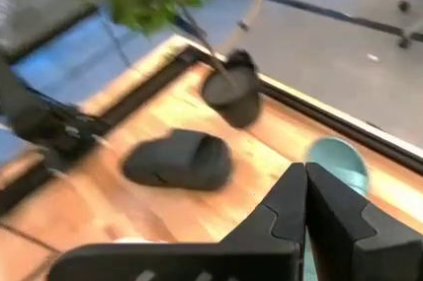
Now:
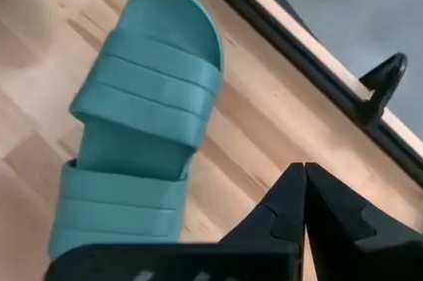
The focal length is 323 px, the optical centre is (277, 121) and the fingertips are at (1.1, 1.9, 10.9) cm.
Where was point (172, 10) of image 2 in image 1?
[332, 151]
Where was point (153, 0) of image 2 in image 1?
[321, 146]
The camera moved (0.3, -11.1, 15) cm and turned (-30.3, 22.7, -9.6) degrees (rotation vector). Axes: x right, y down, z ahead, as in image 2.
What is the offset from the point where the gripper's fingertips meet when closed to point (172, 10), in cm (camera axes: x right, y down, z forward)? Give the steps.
In image 1: (332, 151)
Lens distortion: small
Corrected for the turn = (332, 151) rotated by (30.3, -22.7, 9.6) degrees = (208, -34)
Parallax in y = -34 − 10 = -44 px
Pixels from centre = -34 − 121 = -155 px
Depth = (focal length × move down − pixels from centre × move ahead) / parallax = (323 × (-11.1) − (-155) × 15) / (-44) = (-3585.3 − (-2325)) / (-44) = -1260.3 / (-44) = 28.6 cm
Right of the camera = (x − centre x) × depth / focal length = (172 − 277) × 28.6 / 323 = -9.3 cm
Down from the camera = (y − centre y) × depth / focal length = (10 − 121) × 28.6 / 323 = -9.8 cm
Offset = (right, down, depth) − fingertips = (-9.3, -9.8, 28.6) − (1.1, 1.9, 10.9) = (-10.4, -11.7, 17.7) cm
If I closed now, would that point be between the fingertips? no
